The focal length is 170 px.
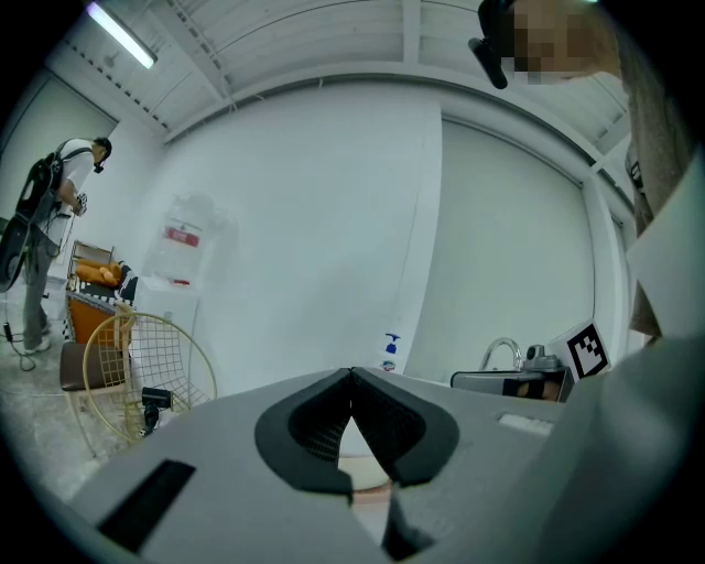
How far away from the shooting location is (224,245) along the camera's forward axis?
0.768 m

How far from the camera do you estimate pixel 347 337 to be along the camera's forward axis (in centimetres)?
59.6

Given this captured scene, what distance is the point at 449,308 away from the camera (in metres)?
0.704

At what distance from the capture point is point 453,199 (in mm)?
781

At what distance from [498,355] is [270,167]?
63.31 inches

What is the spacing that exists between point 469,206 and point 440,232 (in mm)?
267

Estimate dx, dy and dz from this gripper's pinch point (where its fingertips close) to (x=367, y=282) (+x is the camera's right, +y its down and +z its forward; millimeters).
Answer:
(49, -51, 508)

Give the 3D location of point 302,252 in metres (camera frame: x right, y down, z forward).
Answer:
(-0.210, -0.123, 0.682)

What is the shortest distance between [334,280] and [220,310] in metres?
0.617

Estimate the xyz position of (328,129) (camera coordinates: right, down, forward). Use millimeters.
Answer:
(-143, -940, 805)

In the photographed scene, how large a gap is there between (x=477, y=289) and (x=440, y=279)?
0.203 metres

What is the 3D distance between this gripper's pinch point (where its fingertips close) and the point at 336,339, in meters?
0.522

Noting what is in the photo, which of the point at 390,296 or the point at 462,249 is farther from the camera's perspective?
the point at 462,249

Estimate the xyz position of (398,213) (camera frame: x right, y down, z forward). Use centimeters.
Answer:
(19.0, -28.4, 64.3)

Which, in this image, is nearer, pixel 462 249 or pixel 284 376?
pixel 284 376

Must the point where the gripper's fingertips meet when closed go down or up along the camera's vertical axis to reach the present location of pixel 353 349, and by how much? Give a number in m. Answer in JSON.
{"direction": "down", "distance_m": 0.197}

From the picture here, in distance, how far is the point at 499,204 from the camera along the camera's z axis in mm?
733

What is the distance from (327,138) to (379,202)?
0.578 meters

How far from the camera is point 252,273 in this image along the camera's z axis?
2.320 feet

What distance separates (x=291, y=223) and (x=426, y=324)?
77.7 centimetres

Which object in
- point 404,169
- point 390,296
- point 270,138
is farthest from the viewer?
point 270,138

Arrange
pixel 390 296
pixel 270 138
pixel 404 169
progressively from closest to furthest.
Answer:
pixel 390 296
pixel 404 169
pixel 270 138

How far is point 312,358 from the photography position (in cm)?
60.5

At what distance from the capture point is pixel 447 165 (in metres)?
0.818

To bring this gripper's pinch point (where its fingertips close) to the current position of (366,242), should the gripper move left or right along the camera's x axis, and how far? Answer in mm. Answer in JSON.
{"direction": "right", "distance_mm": 48}

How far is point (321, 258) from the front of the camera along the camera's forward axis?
2.177ft
